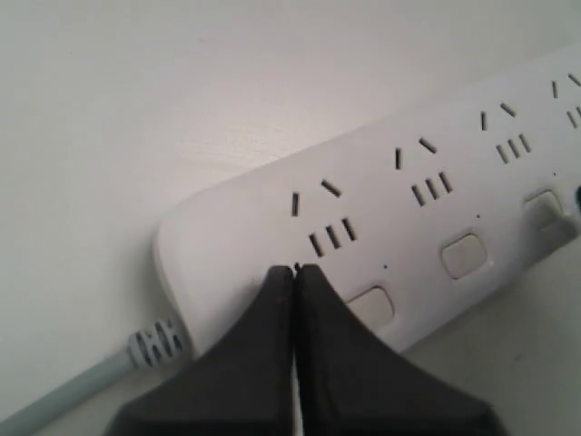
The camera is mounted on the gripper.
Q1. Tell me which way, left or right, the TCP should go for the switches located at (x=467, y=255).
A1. right

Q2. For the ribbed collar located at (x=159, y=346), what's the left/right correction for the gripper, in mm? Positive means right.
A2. -39

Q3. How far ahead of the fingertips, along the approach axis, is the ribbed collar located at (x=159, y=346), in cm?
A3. 0.7

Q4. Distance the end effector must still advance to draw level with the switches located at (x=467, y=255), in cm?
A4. 4.2

